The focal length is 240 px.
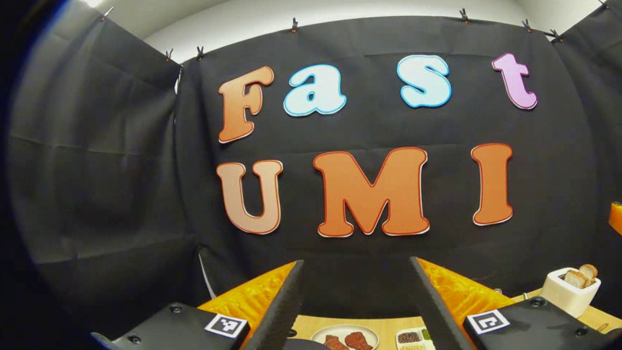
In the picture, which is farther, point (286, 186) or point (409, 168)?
point (286, 186)

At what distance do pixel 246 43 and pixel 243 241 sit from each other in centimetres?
104.6

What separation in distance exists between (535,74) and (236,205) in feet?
4.483

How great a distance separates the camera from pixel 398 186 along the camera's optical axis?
0.654 meters

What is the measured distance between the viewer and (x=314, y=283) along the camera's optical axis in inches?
29.34

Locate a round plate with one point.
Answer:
(345, 341)

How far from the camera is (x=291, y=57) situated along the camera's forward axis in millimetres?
879

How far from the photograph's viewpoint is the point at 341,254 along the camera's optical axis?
0.715 meters

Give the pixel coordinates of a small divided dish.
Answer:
(416, 343)

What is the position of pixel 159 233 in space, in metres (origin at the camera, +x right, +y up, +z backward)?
(-0.635, -0.277, -0.777)

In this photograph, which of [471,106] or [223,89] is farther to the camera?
[223,89]

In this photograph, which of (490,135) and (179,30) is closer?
(490,135)

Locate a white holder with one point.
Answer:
(571, 291)

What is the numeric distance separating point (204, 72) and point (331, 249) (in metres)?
1.133

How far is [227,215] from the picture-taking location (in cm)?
92.2

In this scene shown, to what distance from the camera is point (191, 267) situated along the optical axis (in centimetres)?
90.2

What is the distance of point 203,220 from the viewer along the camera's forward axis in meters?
0.964

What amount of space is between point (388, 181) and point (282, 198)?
365 mm

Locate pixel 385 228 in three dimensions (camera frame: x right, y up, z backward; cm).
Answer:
(22.3, -19.0, -66.1)

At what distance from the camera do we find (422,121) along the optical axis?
65.1 centimetres
